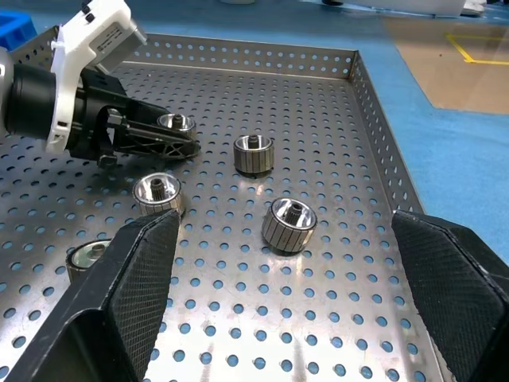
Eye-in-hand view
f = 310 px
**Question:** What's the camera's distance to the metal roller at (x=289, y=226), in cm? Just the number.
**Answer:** 20.8

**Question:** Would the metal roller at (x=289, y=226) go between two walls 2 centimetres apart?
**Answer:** no

